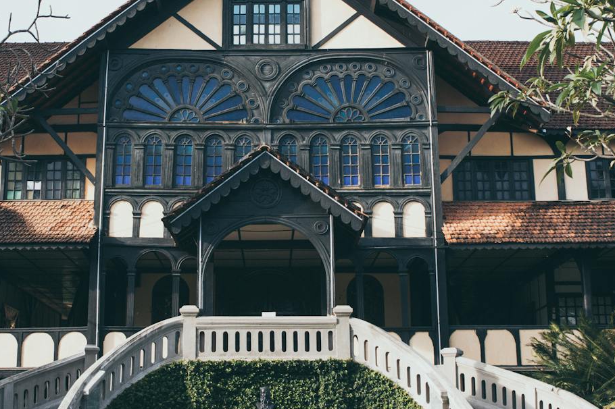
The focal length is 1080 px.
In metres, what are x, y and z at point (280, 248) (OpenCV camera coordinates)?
(-0.63, 1.02, 25.26)

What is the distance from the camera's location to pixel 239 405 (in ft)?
64.1

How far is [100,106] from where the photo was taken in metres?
24.6

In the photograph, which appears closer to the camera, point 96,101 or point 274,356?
point 274,356

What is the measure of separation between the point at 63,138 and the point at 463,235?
962cm

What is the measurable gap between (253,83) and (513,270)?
8228 millimetres

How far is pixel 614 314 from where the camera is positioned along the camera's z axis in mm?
21036

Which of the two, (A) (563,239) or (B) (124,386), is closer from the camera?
(B) (124,386)

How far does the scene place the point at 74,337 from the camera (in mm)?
23278

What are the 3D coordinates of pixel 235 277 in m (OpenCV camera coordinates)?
(-1.81, 1.82, 27.20)

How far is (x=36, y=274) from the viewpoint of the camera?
27428 mm

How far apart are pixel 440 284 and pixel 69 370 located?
8112 mm

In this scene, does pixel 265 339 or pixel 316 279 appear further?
pixel 316 279

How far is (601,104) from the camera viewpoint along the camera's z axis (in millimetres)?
12154

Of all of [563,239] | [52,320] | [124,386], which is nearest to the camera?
[124,386]

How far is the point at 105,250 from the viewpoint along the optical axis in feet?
78.1

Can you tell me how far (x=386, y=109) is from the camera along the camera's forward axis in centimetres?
2488

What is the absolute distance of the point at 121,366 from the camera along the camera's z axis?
18882 millimetres

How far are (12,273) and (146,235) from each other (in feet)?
17.0

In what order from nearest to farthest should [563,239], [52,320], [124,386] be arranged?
[124,386], [563,239], [52,320]

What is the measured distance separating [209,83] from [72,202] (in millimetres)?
4217

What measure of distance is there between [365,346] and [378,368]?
55cm

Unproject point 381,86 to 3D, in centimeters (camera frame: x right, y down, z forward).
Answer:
(171, -275, 2499)
